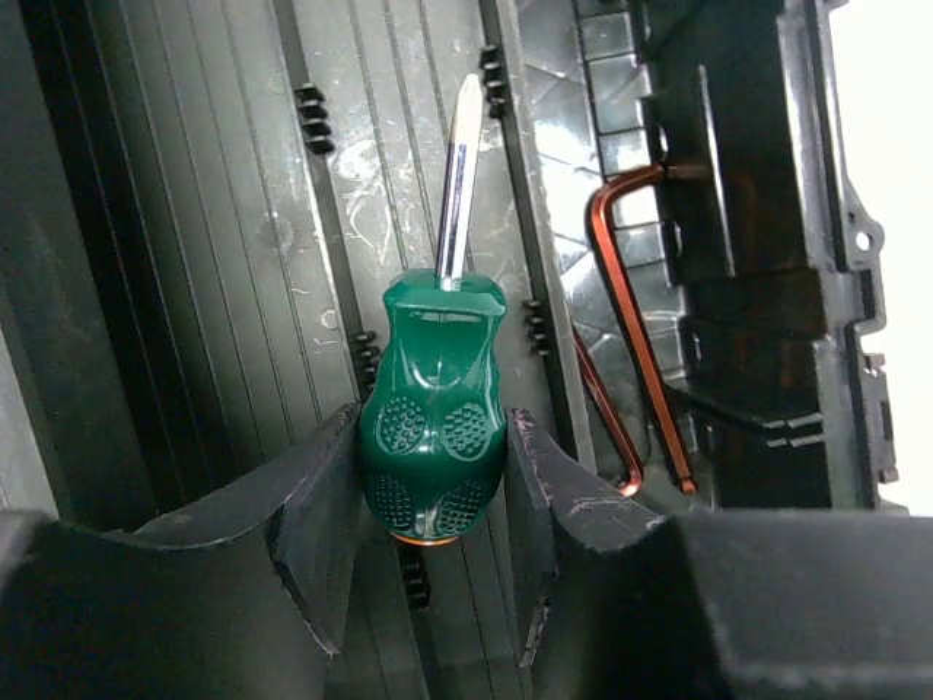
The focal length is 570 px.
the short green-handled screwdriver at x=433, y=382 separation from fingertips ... 3 cm
